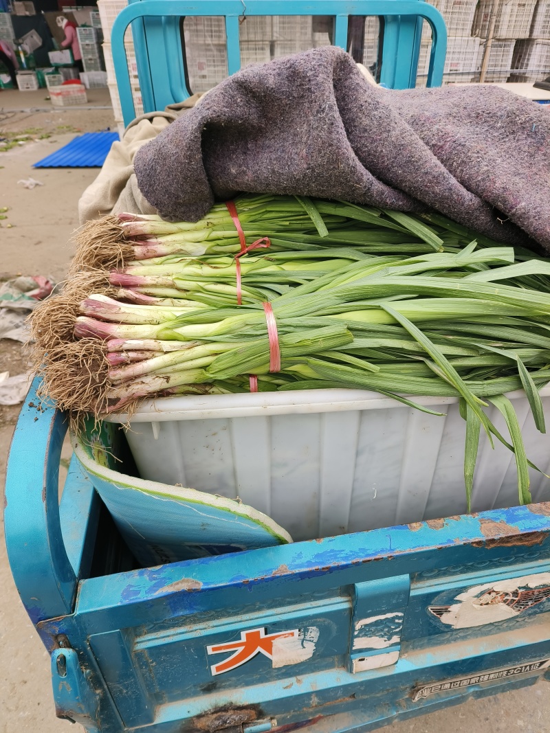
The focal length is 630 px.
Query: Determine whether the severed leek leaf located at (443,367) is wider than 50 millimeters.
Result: No.
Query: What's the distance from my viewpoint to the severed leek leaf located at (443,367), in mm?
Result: 995
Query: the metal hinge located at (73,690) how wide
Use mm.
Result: 58
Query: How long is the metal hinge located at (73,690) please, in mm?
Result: 130
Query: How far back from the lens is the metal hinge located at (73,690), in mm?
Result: 924
